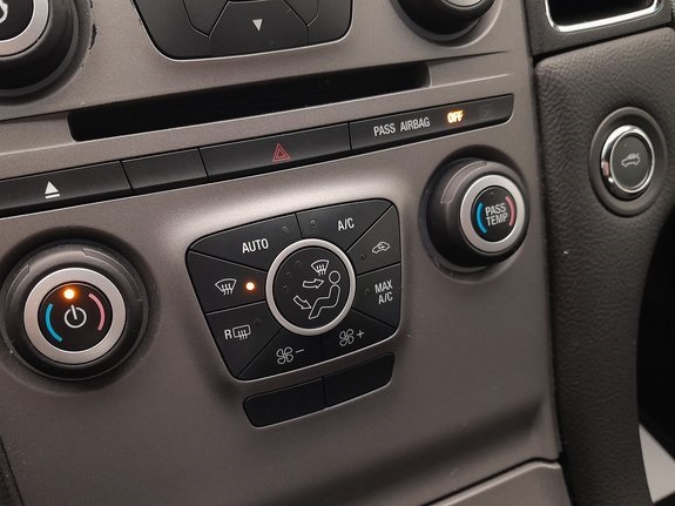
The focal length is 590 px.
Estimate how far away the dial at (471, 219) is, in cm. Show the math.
Opposite edges: (477, 158), (477, 266)
Physical size ≈ 4.4 cm
Size in pixels = 266 - 158 = 108 px
Distance from the camera = focal length * physical size / size in pixels = 590 * 4.4 / 108 = 24.0 cm
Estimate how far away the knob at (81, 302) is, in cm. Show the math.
Opposite edges: (0, 311), (148, 311)
Physical size ≈ 4.9 cm
Size in pixels = 148 - 0 = 148 px
Distance from the camera = focal length * physical size / size in pixels = 590 * 4.9 / 148 = 19.5 cm
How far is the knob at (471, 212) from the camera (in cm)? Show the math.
Opposite edges: (477, 158), (477, 266)
Physical size ≈ 4.4 cm
Size in pixels = 266 - 158 = 108 px
Distance from the camera = focal length * physical size / size in pixels = 590 * 4.4 / 108 = 24.0 cm
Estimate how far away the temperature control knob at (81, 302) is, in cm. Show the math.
Opposite edges: (0, 311), (148, 311)
Physical size ≈ 4.9 cm
Size in pixels = 148 - 0 = 148 px
Distance from the camera = focal length * physical size / size in pixels = 590 * 4.9 / 148 = 19.5 cm
